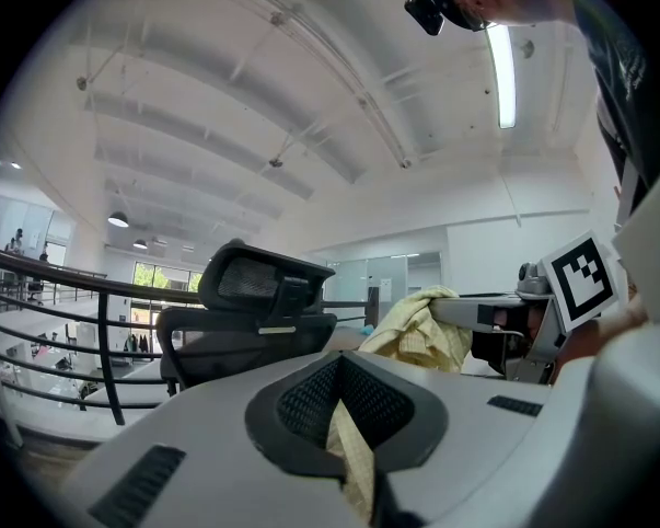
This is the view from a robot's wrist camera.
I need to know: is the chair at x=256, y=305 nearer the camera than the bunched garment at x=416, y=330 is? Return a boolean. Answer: false
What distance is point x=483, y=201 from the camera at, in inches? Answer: 70.9 inches
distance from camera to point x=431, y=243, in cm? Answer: 288.8 centimetres
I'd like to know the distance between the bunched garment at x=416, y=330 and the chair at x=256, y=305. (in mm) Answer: 336 millimetres
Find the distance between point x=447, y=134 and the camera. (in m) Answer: 1.836 metres
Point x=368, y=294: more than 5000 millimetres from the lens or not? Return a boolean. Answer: false
